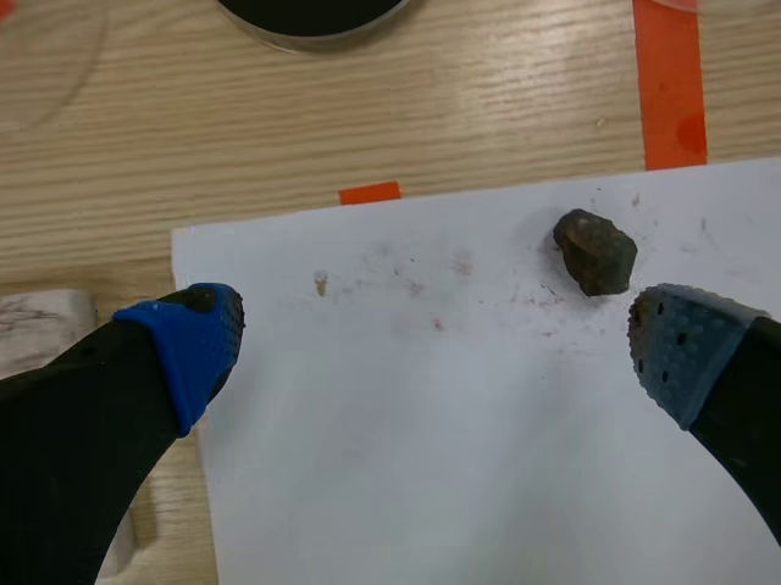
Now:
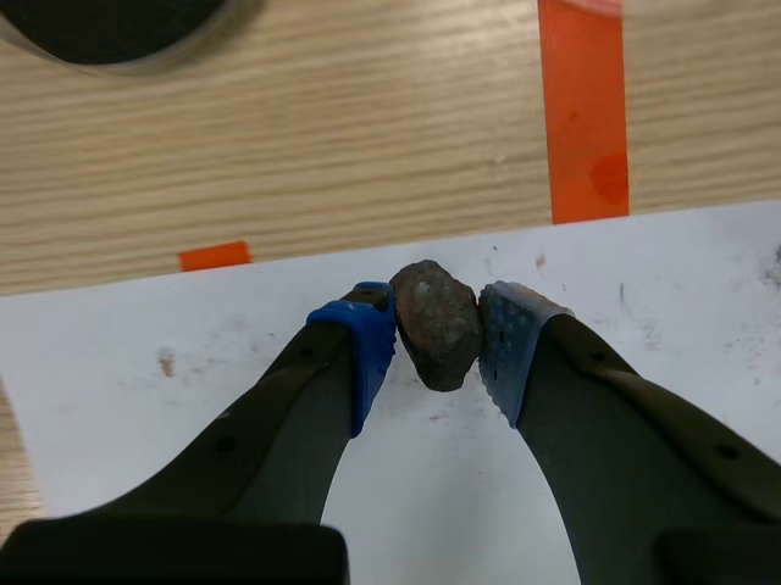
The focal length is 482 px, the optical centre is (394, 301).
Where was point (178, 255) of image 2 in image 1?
[339, 192]
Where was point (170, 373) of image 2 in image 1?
[323, 293]
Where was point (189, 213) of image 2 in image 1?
[352, 159]
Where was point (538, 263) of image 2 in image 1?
[634, 203]
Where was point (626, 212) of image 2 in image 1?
[705, 161]
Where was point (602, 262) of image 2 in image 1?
[686, 201]
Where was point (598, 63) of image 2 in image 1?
[679, 48]
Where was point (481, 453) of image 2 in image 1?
[587, 367]
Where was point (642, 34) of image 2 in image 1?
[713, 26]
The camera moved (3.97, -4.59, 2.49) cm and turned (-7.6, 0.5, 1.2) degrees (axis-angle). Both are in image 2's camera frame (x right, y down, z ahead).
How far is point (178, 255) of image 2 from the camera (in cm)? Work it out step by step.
Same point in image 1: (339, 192)
Lens distortion: small
With the camera's turn undone = (339, 192) rotated by (7.6, -0.5, -1.2) degrees = (329, 123)
Shift in x = 329 − 178 = 151 px
Pixels from centre = 329 − 394 = -65 px
Depth = (focal length × move right − pixels from centre × move ahead) ÷ shift = (482 × 3.97 − (-65) × 2.49) ÷ 151 = (1913.54 − (-161.85)) ÷ 151 = 2075.39 ÷ 151 = 13.7 cm
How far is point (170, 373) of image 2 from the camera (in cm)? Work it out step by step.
Same point in image 1: (323, 293)
Lens distortion: small
With the camera's turn undone = (323, 293) rotated by (7.6, -0.5, -1.2) degrees = (317, 230)
Shift in x = 317 − 170 = 147 px
Pixels from centre = 317 − 394 = -77 px
Depth = (focal length × move right − pixels from centre × move ahead) ÷ shift = (482 × 3.97 − (-77) × 2.49) ÷ 147 = (1913.54 − (-191.73)) ÷ 147 = 2105.27 ÷ 147 = 14.3 cm
